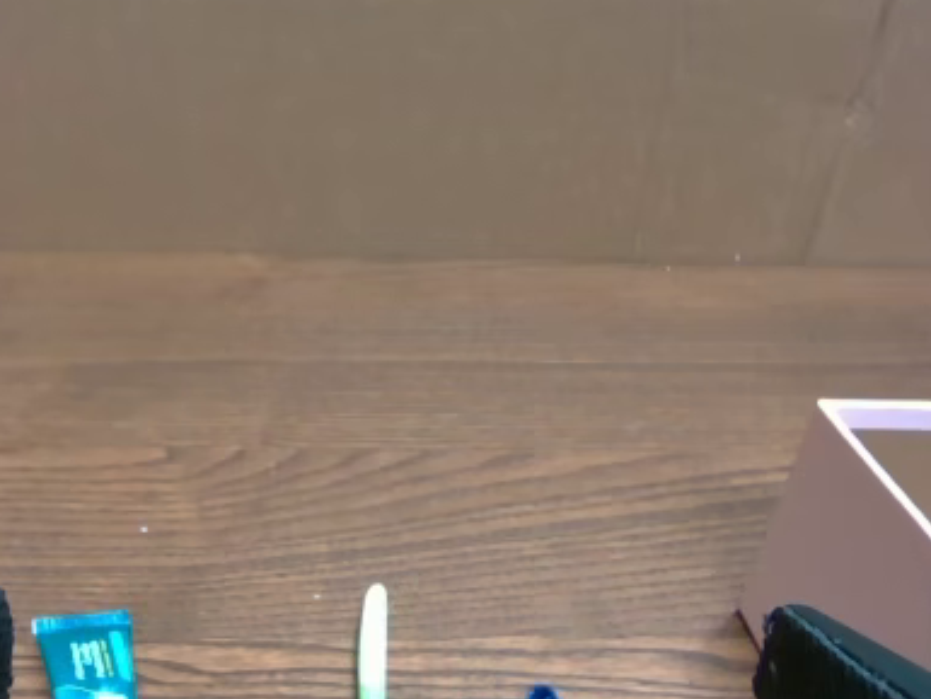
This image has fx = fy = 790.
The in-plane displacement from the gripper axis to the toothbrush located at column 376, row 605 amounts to 0.2 centimetres left and 14.9 centimetres down.
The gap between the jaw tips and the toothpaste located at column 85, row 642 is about 22.3 centimetres.
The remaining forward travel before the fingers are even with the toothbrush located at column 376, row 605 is 16.0 centimetres.
